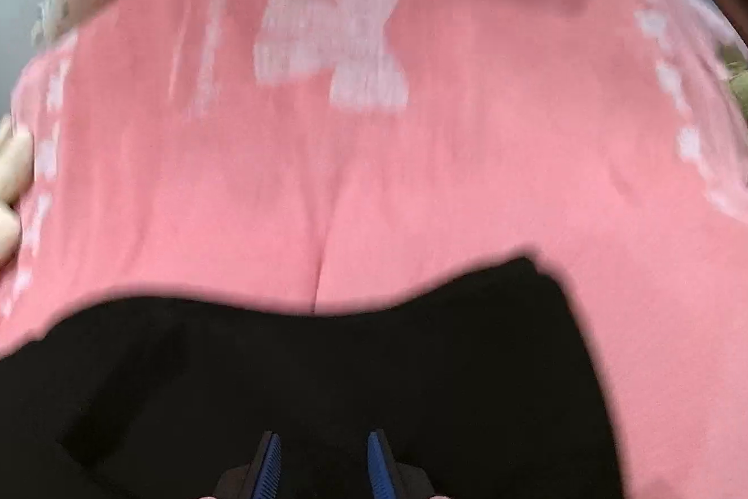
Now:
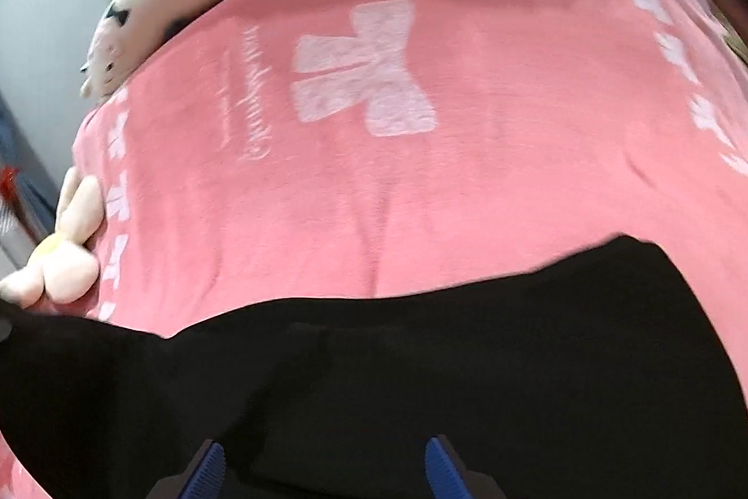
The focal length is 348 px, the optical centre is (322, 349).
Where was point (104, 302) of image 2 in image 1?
[22, 271]
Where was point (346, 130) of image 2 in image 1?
[305, 96]
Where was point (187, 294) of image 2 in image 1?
[106, 266]
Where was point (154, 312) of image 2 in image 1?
[69, 286]
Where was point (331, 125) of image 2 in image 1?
[289, 90]
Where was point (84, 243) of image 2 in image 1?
[10, 203]
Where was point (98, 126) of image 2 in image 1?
[39, 72]
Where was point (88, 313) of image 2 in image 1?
[5, 284]
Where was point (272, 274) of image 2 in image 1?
[201, 249]
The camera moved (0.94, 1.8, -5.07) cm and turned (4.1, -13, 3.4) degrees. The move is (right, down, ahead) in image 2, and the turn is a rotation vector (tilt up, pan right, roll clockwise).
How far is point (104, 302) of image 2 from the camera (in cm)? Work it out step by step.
In image 1: (22, 271)
Lens distortion: too large to triangulate
Depth ≈ 65.3 cm
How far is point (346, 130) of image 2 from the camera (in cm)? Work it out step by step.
In image 1: (305, 96)
Lens distortion: too large to triangulate
Depth ≈ 44.1 cm
